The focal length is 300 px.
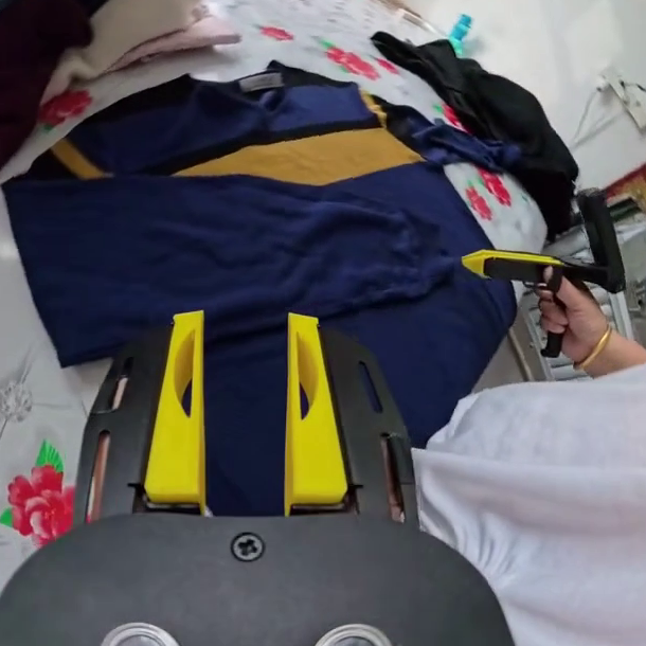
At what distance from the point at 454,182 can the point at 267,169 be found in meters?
0.493

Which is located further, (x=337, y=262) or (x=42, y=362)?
(x=337, y=262)

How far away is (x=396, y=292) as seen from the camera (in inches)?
16.29

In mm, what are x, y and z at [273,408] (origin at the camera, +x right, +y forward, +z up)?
(-49, 304, -89)

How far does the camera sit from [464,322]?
1.542ft

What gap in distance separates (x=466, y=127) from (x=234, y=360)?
1057 millimetres

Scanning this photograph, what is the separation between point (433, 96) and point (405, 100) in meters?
0.239

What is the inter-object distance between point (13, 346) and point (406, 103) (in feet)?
3.217

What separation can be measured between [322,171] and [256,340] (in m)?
0.287

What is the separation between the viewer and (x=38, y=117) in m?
0.243

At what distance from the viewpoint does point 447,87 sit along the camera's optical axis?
2.760 ft

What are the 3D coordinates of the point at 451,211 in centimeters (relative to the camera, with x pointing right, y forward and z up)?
(27.2, 57.3, 22.2)

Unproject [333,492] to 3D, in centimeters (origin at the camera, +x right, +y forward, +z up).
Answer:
(0.4, 6.6, -4.0)

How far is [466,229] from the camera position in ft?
1.893

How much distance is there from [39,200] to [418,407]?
55.1 centimetres

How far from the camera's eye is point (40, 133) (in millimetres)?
243

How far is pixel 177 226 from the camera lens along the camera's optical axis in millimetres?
296

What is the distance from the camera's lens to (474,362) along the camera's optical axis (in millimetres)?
476

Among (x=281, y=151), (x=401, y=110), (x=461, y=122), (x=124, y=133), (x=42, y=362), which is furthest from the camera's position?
(x=461, y=122)

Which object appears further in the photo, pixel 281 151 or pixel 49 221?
pixel 281 151

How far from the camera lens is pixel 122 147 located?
0.289 metres

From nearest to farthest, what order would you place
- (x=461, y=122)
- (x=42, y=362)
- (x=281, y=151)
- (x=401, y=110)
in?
(x=42, y=362) → (x=281, y=151) → (x=401, y=110) → (x=461, y=122)

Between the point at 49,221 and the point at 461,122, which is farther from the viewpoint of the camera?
the point at 461,122
